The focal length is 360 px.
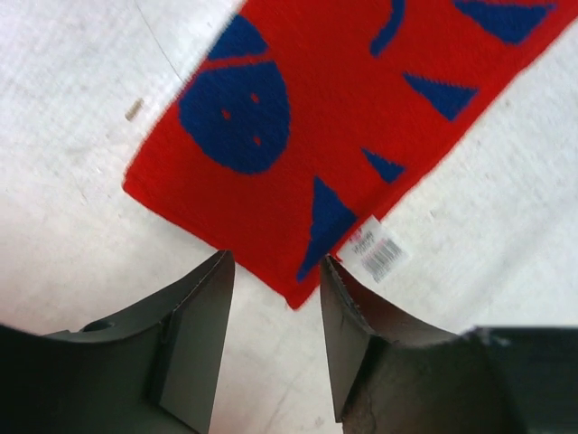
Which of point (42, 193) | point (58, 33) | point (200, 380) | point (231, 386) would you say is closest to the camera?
point (200, 380)

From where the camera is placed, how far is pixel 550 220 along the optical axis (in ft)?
0.71

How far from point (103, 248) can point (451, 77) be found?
0.20 metres

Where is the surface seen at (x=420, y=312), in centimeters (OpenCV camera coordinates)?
(8.5, 5.8, 22.7)

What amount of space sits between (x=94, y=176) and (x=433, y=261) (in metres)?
0.20

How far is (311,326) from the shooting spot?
22.2 cm

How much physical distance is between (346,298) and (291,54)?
0.12 meters

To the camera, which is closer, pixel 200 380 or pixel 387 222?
pixel 200 380

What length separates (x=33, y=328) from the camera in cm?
20.3

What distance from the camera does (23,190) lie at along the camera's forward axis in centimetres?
17.8

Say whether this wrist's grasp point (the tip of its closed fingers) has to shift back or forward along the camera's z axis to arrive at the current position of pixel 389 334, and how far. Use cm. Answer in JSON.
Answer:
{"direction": "back", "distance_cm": 7.8}

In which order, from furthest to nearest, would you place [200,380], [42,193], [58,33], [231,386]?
1. [231,386]
2. [42,193]
3. [58,33]
4. [200,380]

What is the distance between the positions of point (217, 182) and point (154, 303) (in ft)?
0.34

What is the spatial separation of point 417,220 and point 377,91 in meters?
0.08

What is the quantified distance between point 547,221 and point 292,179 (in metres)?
0.16

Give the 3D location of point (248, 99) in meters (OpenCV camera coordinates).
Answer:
(-0.019, -0.059, 0.174)

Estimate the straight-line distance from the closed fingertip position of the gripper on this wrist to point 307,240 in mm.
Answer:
52

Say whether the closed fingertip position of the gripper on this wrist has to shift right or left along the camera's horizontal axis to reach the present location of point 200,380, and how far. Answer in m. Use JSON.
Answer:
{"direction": "left", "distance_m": 0.019}

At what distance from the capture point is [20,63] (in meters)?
0.16

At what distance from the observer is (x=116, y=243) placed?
0.19 m

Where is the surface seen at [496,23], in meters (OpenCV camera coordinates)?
(0.101, -0.095, 0.169)

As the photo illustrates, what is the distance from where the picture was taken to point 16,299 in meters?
0.20

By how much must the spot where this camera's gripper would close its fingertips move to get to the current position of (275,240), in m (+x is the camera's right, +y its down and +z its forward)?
(-0.001, -0.006, 0.049)

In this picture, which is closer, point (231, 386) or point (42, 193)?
point (42, 193)

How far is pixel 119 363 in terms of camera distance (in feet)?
0.17

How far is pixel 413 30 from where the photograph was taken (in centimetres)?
16.8

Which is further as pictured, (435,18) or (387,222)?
(387,222)
